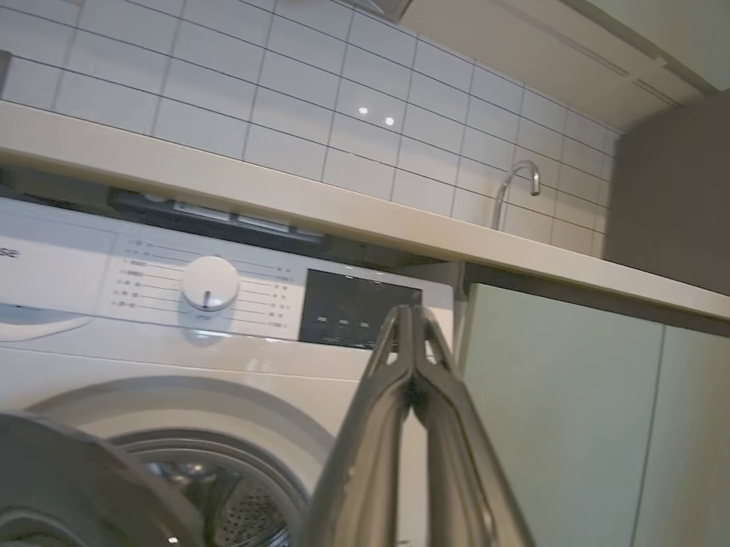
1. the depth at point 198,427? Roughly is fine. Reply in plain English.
The range from the camera to point 198,427 is 0.39 metres.
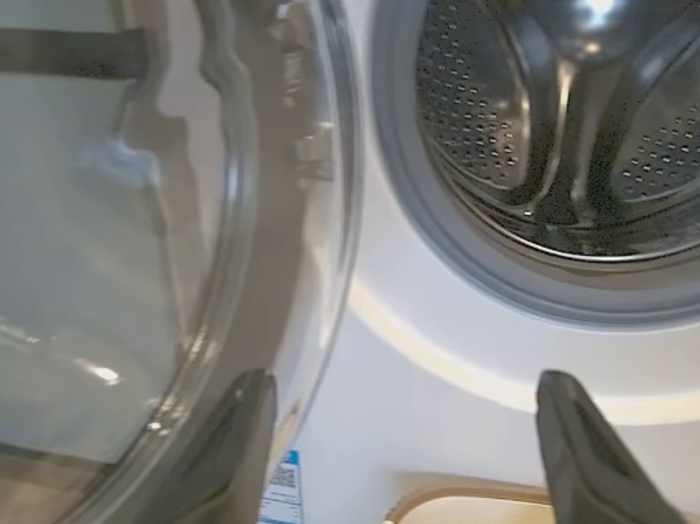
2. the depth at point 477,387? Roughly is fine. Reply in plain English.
The range from the camera to point 477,387 is 0.52 metres.
